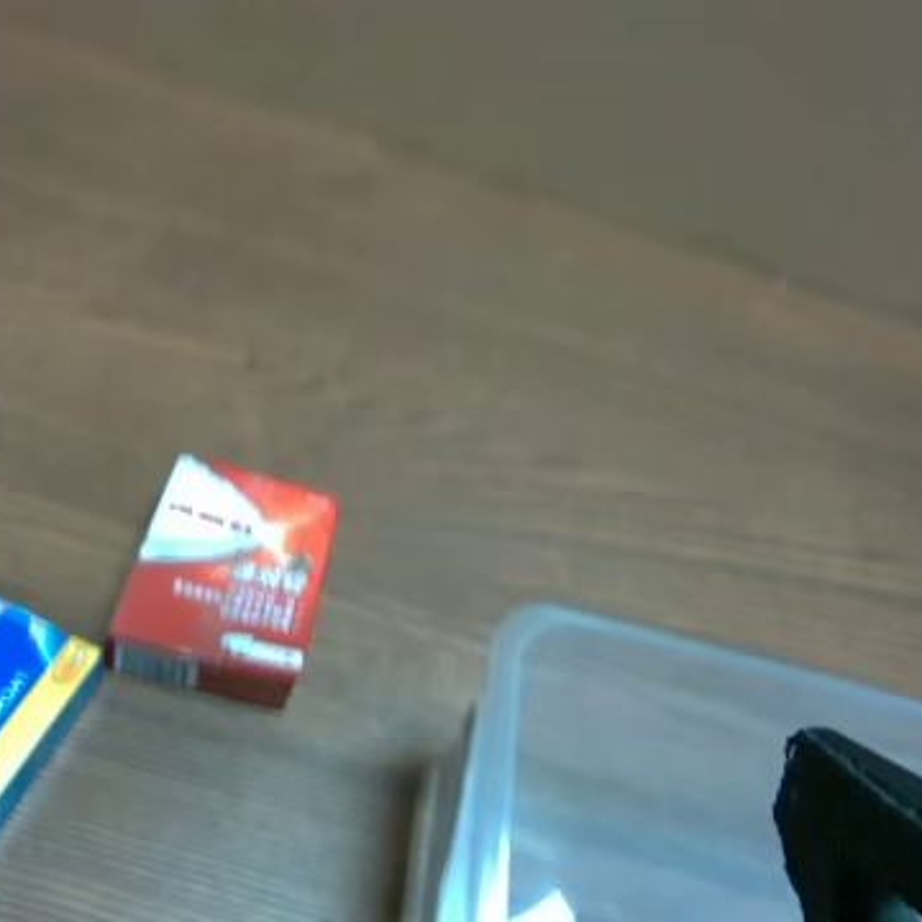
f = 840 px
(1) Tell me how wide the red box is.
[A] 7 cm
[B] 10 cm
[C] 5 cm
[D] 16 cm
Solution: [A]
